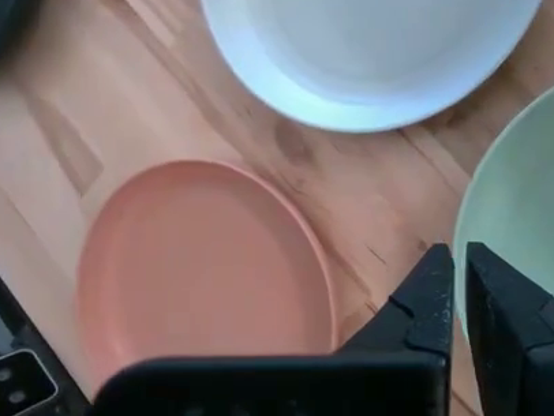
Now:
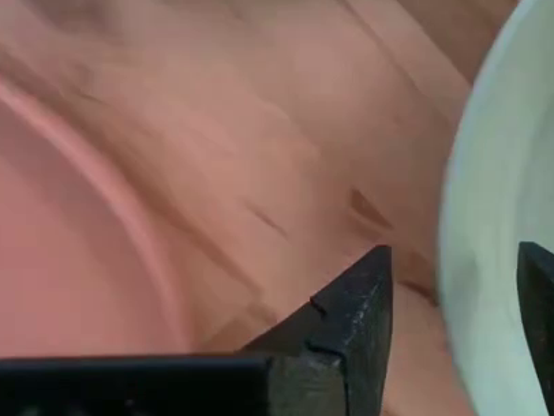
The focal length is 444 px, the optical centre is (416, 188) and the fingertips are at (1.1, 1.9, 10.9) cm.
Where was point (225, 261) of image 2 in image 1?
[354, 275]
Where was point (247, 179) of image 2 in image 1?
[367, 233]
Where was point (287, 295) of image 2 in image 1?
[382, 296]
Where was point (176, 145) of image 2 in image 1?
[337, 215]
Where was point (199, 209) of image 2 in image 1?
[344, 247]
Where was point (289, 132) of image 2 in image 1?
[389, 210]
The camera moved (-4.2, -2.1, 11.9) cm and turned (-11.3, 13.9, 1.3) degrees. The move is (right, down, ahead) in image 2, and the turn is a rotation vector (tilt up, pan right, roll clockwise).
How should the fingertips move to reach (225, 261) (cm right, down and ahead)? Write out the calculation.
Same point in image 1: (354, 275)
Lens distortion: small
Corrected for the turn = (354, 275) rotated by (11.3, -13.9, -1.3) degrees = (241, 191)
Disparity in y = 191 - 261 = -70 px
Pixels from centre = 191 - 188 = 3 px
Depth = (focal length · move down - pixels from centre · move ahead) / disparity = (444 · (-2.1) - 3 · 11.9) / (-70) = (-932.4 - 35.7) / (-70) = -968.1 / (-70) = 13.8 cm
Right of the camera = (x - centre x) · depth / focal length = (225 - 416) · 13.8 / 444 = -5.9 cm
Down from the camera = (y - centre y) · depth / focal length = (261 - 188) · 13.8 / 444 = 2.3 cm
Offset = (right, down, depth) - fingertips = (-5.9, 2.3, 13.8) - (1.1, 1.9, 10.9) = (-7.0, 0.4, 2.9) cm
Would closing now pinch that exact spot? no
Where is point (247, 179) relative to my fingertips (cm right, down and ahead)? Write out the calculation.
Same point in image 1: (367, 233)
Lens distortion: small
Corrected for the turn = (367, 233) rotated by (11.3, -13.9, -1.3) degrees = (253, 147)
Disparity in y = 147 - 179 = -32 px
Pixels from centre = 147 - 188 = -41 px
Depth = (focal length · move down - pixels from centre · move ahead) / disparity = (444 · (-2.1) - (-41) · 11.9) / (-32) = (-932.4 - (-487.9)) / (-32) = -444.5 / (-32) = 13.9 cm
Right of the camera = (x - centre x) · depth / focal length = (247 - 416) · 13.9 / 444 = -5.3 cm
Down from the camera = (y - centre y) · depth / focal length = (179 - 188) · 13.9 / 444 = -0.3 cm
Offset = (right, down, depth) - fingertips = (-5.3, -0.3, 13.9) - (1.1, 1.9, 10.9) = (-6.4, -2.2, 3.0) cm
Would closing now pinch that exact spot? no
